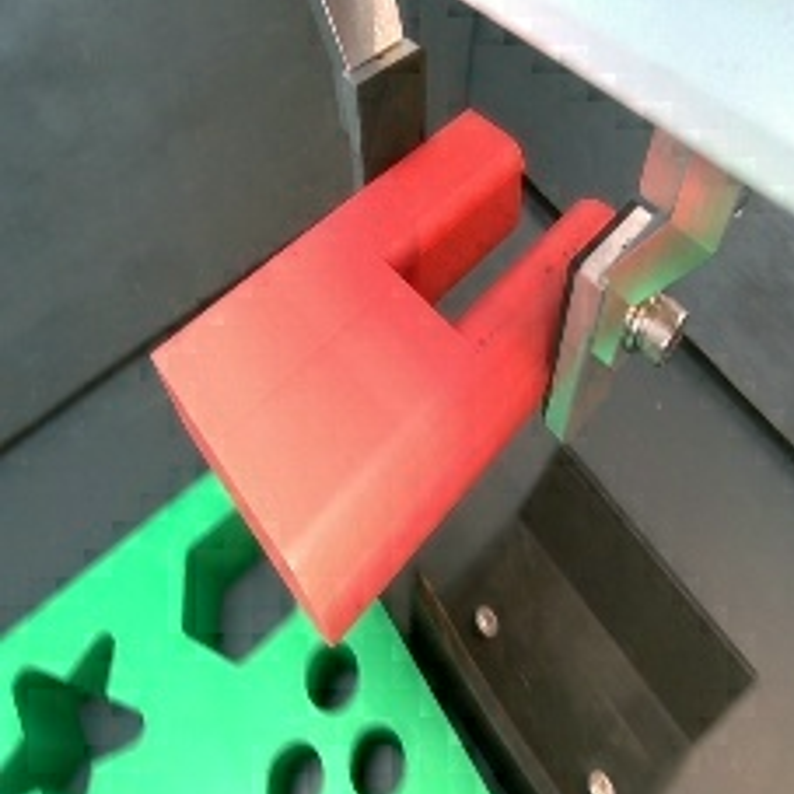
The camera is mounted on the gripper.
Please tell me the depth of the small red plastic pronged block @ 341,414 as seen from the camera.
About 118 mm
